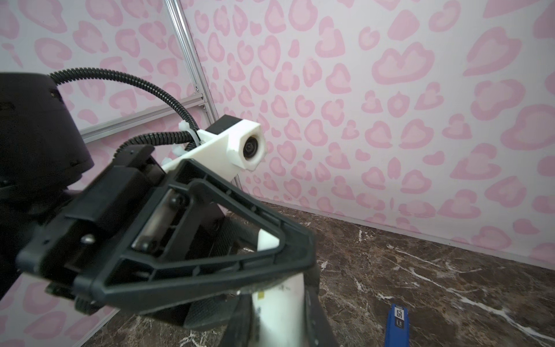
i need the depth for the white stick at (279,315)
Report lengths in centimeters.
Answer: 7.6
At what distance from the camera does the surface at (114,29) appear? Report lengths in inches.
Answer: 20.1
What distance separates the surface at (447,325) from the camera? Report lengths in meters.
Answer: 0.326
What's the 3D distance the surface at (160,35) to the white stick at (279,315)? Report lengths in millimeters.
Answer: 771
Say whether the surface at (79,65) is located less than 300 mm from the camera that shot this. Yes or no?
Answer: No.
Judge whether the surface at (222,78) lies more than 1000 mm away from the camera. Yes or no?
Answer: No.
